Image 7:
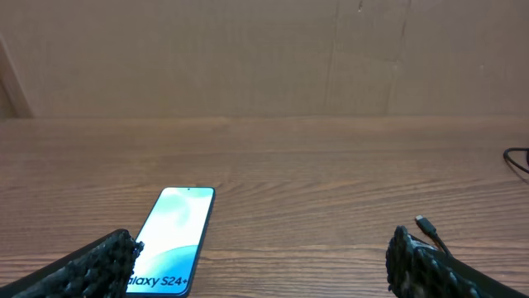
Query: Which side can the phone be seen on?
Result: left
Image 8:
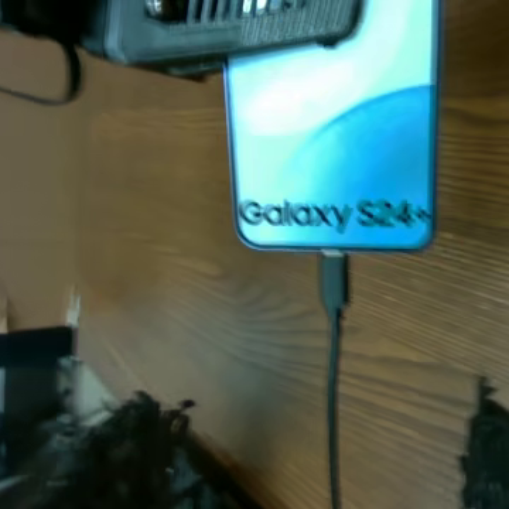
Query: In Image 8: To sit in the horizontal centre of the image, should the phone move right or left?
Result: left
